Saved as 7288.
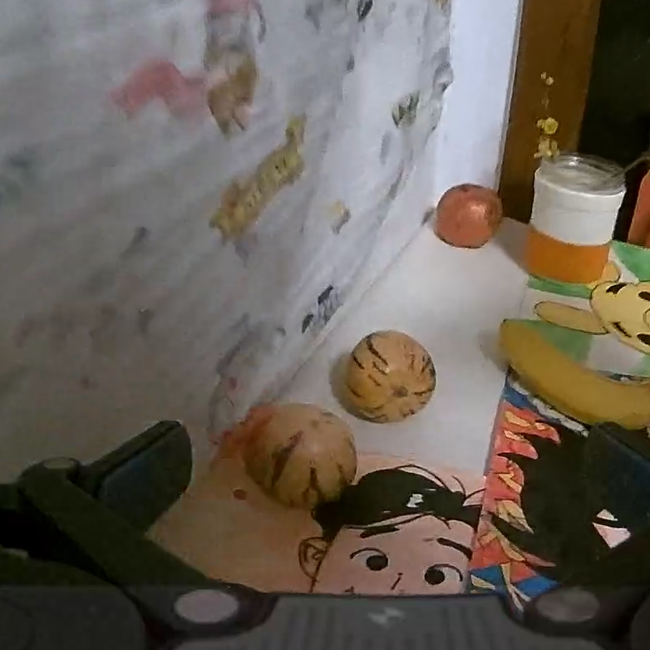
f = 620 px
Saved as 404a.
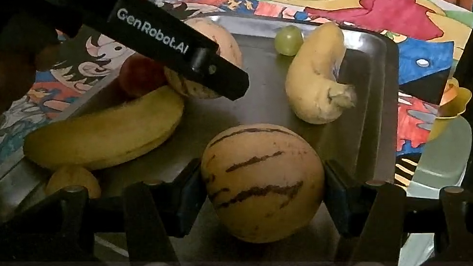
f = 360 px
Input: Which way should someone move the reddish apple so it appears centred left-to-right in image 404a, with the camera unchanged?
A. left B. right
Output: B.
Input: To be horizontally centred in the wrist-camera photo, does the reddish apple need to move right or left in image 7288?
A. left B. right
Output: A.
